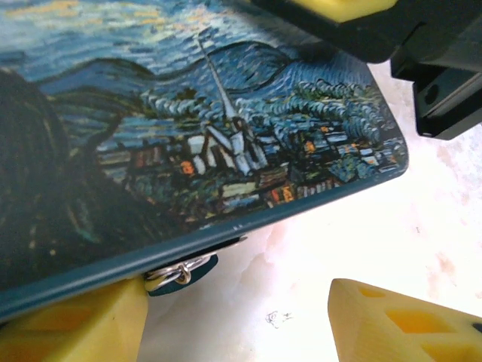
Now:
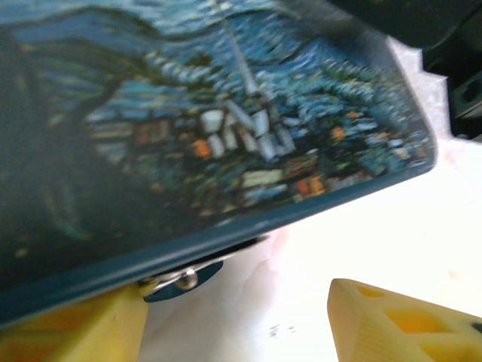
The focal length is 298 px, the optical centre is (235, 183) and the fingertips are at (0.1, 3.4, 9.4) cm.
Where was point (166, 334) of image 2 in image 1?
[171, 319]
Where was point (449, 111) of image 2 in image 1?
[415, 113]
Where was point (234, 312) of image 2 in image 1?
[233, 300]
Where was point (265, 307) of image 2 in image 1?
[263, 295]
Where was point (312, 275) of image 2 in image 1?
[307, 268]
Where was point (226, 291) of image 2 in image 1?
[225, 281]
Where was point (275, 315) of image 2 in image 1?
[273, 303]
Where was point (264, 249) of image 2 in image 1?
[259, 244]
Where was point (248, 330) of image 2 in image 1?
[247, 316]
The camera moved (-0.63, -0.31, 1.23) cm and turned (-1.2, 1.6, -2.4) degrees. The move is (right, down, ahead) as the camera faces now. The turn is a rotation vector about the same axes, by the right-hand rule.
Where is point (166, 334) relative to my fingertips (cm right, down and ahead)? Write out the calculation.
Same point in image 1: (171, 319)
Lens distortion: small
With the camera's turn undone = (171, 319) rotated by (1.2, -1.6, 2.4) degrees = (157, 309)
Shift in y = 309 - 334 = -25 px
Pixels from centre = 309 - 183 = 126 px
Depth = (focal length * move down - pixels from centre * move ahead) / shift = (298 * (-0.31) - 126 * 1.23) / (-25) = (-92.38 - 154.98) / (-25) = -247.36 / (-25) = 9.9 cm
Right of the camera = (x - centre x) * depth / focal length = (166 - 235) * 9.9 / 298 = -2.3 cm
Down from the camera = (y - centre y) * depth / focal length = (334 - 183) * 9.9 / 298 = 5.0 cm
From the fingertips = (right, down, depth) - fingertips = (-2.3, 5.0, 9.9) - (0.1, 3.4, 9.4) = (-2.4, 1.6, 0.5) cm
Would the fingertips close on that exact spot? maybe
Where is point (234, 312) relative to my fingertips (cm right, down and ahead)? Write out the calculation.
Same point in image 1: (233, 300)
Lens distortion: small
With the camera's turn undone = (233, 300) rotated by (1.2, -1.6, 2.4) degrees = (220, 293)
Shift in y = 293 - 312 = -19 px
Pixels from centre = 293 - 183 = 110 px
Depth = (focal length * move down - pixels from centre * move ahead) / shift = (298 * (-0.31) - 110 * 1.23) / (-19) = (-92.38 - 135.3) / (-19) = -227.68 / (-19) = 12.0 cm
Right of the camera = (x - centre x) * depth / focal length = (234 - 235) * 12.0 / 298 = 0.0 cm
Down from the camera = (y - centre y) * depth / focal length = (312 - 183) * 12.0 / 298 = 5.2 cm
From the fingertips = (right, down, depth) - fingertips = (0.0, 5.2, 12.0) - (0.1, 3.4, 9.4) = (-0.1, 1.8, 2.6) cm
Would the fingertips close on that exact spot? no
